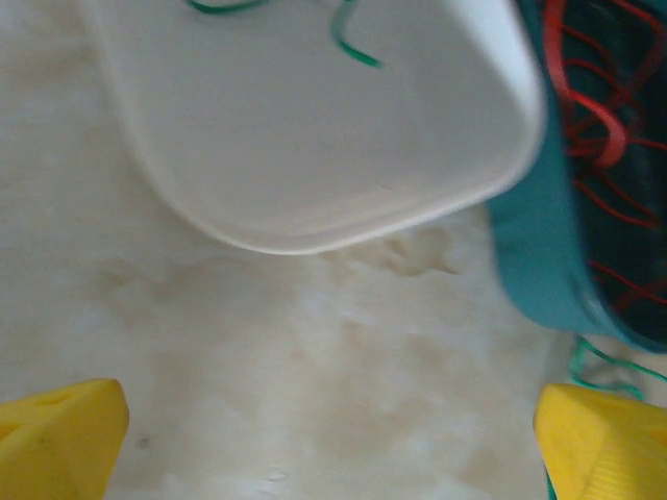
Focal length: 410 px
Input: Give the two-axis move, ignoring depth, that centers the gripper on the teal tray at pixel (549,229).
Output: 0.094 m right, then 0.004 m up
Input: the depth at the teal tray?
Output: 0.175 m
